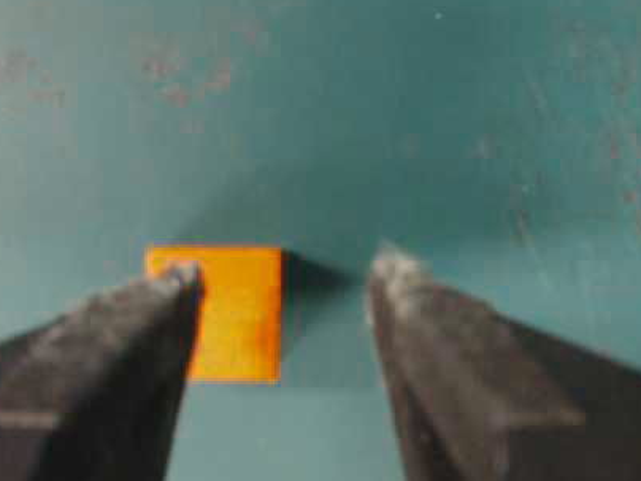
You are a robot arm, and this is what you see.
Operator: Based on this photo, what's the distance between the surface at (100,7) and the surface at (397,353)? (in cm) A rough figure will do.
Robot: Just about 11 centimetres.
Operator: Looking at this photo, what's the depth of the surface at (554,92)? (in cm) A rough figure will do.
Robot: Around 22 centimetres.
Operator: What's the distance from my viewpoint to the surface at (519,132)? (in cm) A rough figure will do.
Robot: The surface at (519,132) sits about 22 centimetres away.
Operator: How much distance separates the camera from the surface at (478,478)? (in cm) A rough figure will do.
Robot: Roughly 11 centimetres.
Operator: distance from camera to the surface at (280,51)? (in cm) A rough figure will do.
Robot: 21 centimetres, roughly.
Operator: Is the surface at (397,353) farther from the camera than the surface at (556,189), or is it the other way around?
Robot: The surface at (556,189) is further away.
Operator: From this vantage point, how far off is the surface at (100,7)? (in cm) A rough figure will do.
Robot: Estimated at 21 centimetres.
